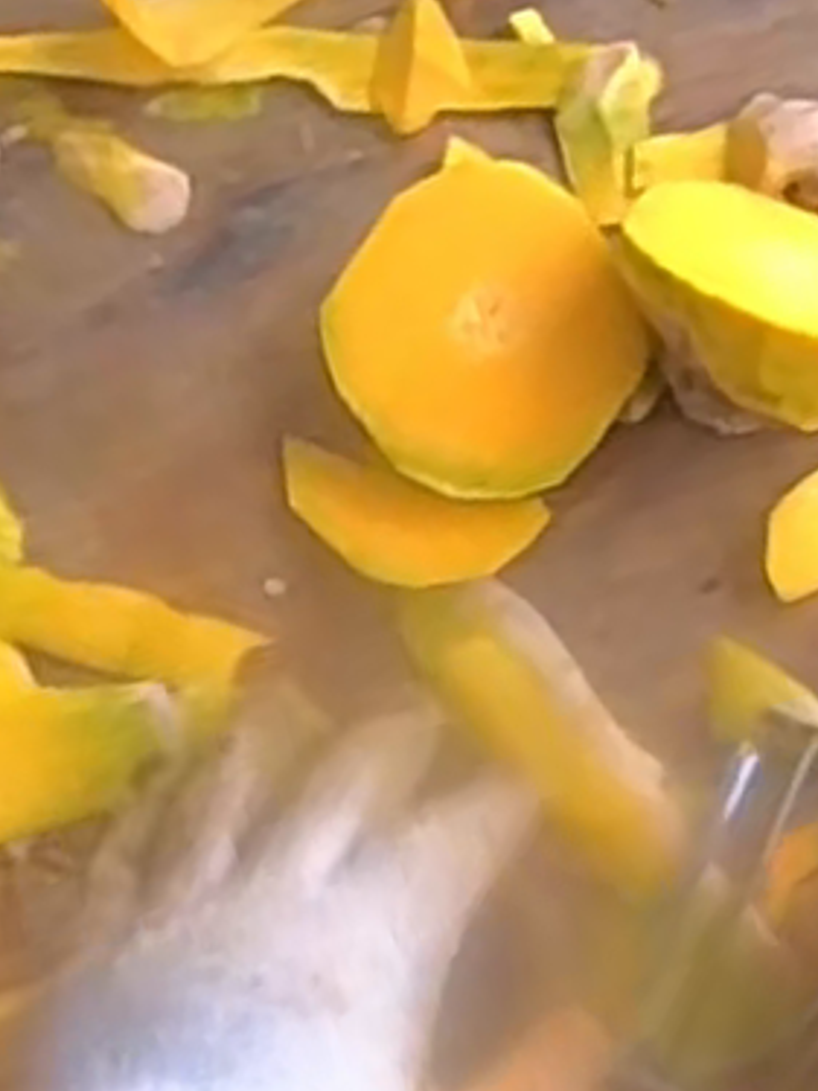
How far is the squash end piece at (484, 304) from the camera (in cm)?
47.3
